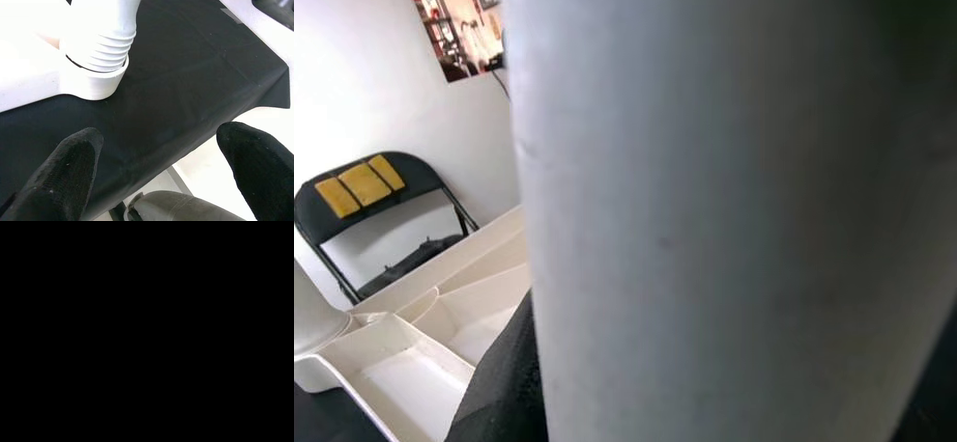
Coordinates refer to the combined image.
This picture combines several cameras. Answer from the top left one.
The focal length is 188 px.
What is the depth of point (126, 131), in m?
0.21
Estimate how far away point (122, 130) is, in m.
0.21
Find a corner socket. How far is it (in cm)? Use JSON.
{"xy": [93, 80], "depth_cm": 18.5}
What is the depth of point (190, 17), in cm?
40.2
